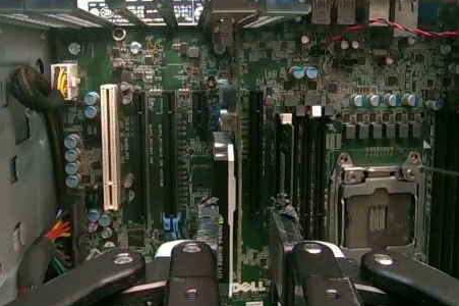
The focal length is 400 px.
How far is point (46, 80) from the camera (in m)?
0.246
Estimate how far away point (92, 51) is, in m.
0.277
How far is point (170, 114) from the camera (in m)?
0.283
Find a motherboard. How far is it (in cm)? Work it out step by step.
Position in the image: (198, 125)
Endpoints: (70, 191), (434, 143)
Size in the image = sqrt((434 - 70)^2 + (191 - 143)^2) = 367 px
Real size: about 27.3 cm
Depth = focal length * real size / size in the image = 400 * 27.3 / 367 = 29.8 cm
